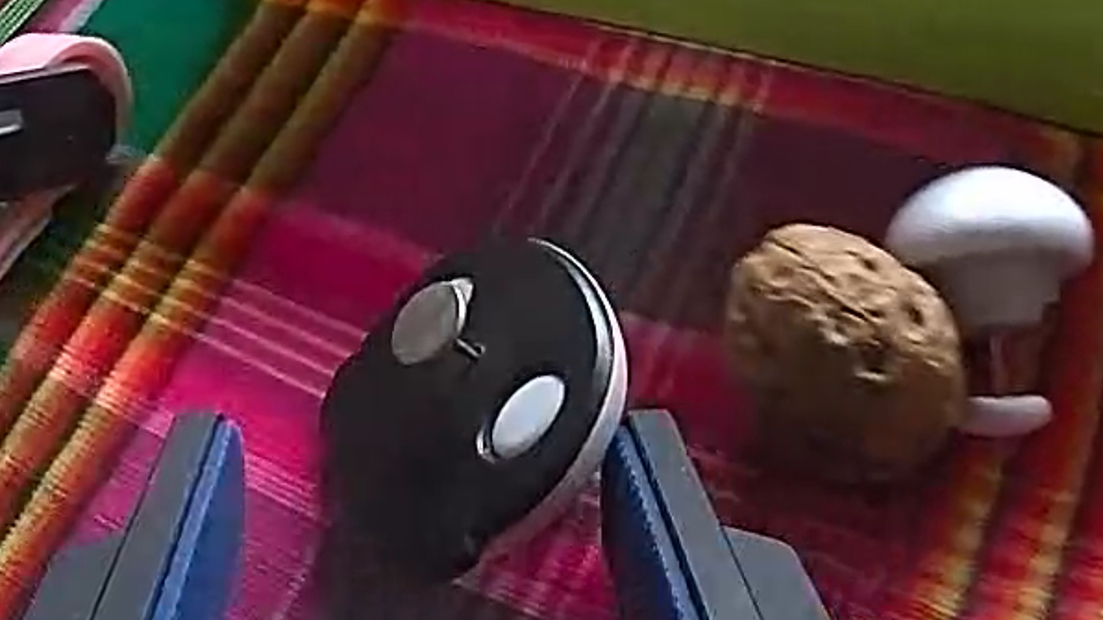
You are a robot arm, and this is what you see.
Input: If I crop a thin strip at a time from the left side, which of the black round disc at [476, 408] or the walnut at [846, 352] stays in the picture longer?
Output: The walnut.
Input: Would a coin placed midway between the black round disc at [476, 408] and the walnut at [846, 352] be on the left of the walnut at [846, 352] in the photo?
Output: Yes.
